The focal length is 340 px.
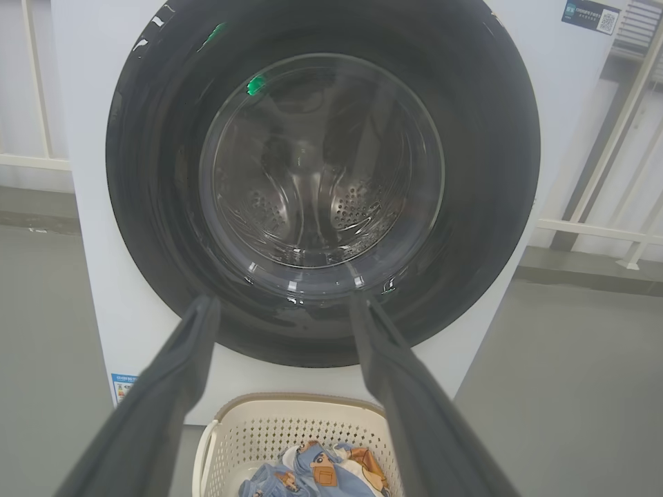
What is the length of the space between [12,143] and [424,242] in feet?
4.897

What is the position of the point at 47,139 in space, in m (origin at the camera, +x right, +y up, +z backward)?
(-1.006, 0.392, -1.111)

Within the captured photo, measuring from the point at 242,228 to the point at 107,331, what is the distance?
10.14 inches

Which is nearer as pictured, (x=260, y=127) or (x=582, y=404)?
(x=260, y=127)

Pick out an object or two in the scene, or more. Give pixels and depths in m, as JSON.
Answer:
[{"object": "door", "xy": [495, 172], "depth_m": 0.402}]

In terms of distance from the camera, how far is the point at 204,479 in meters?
0.394

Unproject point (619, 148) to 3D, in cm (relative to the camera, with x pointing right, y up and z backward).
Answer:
(113.7, 39.5, -144.5)

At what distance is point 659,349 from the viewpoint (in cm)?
114.9

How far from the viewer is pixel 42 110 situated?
41.80 inches

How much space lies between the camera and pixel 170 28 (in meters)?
0.311

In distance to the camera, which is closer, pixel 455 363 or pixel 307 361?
pixel 307 361

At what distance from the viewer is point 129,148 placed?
34.8 centimetres

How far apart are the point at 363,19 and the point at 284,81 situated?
0.099 m

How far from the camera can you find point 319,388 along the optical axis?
557mm

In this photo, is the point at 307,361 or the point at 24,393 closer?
the point at 307,361

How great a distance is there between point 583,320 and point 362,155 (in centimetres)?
120.5

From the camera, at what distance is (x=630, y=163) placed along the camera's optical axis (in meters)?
1.476

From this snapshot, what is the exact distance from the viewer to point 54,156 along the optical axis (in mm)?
1161
